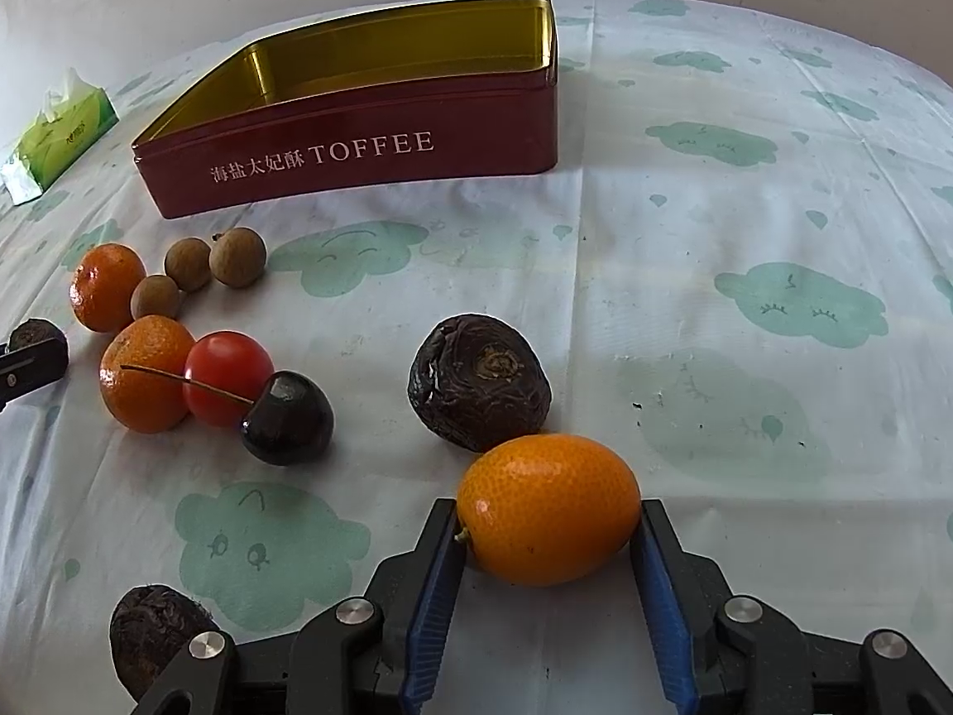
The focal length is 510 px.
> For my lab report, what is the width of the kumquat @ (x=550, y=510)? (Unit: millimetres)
approximately 39 millimetres
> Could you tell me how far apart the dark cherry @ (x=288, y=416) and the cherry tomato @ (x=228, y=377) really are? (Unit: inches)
approximately 1.1 inches
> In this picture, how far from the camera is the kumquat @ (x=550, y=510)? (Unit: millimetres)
approximately 98 millimetres
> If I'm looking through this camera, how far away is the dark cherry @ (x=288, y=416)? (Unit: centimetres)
approximately 12.6 centimetres
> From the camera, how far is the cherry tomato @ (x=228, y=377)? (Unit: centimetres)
approximately 13.2 centimetres
